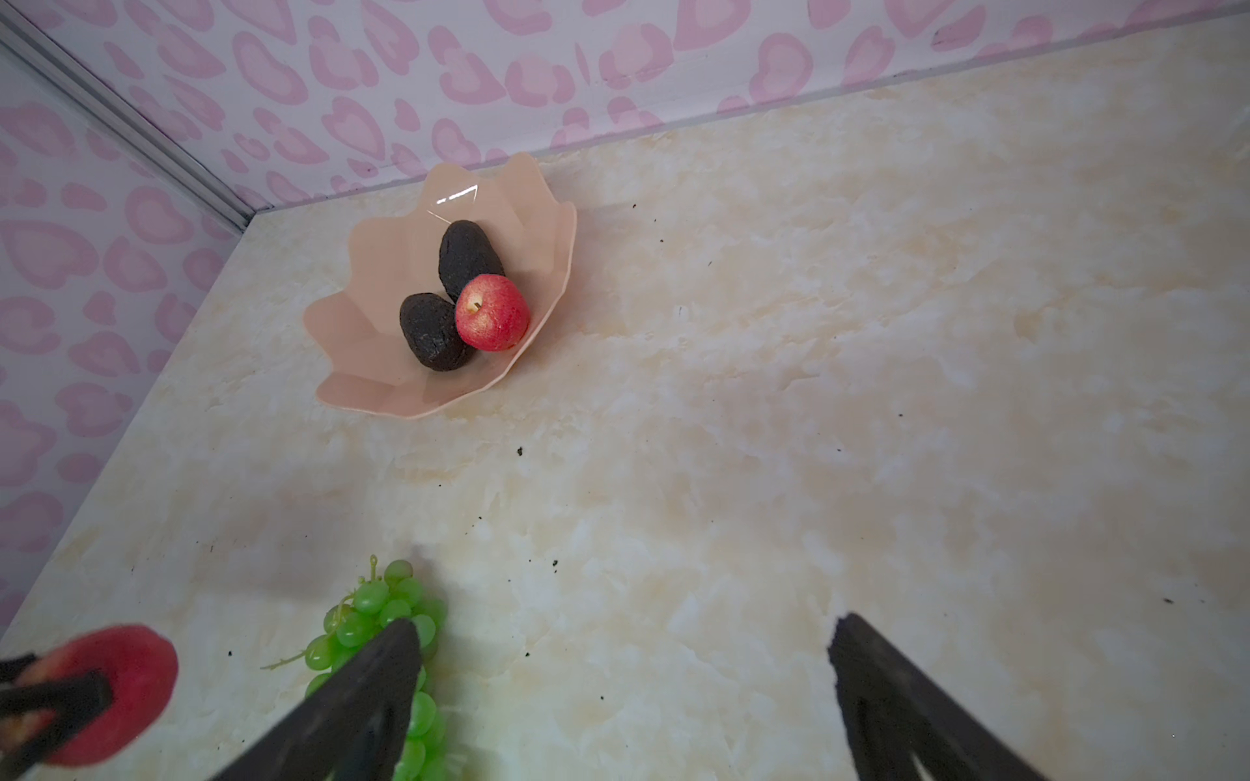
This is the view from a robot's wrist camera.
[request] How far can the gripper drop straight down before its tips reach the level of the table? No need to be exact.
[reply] 0.19 m.
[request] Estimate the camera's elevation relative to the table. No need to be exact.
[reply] 0.29 m.
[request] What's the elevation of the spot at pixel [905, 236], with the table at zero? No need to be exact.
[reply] 0.00 m.
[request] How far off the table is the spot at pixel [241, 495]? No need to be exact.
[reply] 0.00 m.
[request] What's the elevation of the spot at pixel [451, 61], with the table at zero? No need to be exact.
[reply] 0.09 m.
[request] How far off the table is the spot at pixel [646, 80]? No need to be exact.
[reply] 0.03 m.
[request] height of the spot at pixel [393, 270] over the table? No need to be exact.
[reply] 0.03 m.
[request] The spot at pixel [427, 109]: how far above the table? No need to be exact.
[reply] 0.05 m.
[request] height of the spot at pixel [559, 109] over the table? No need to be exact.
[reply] 0.02 m.
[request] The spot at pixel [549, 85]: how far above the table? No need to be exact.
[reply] 0.04 m.
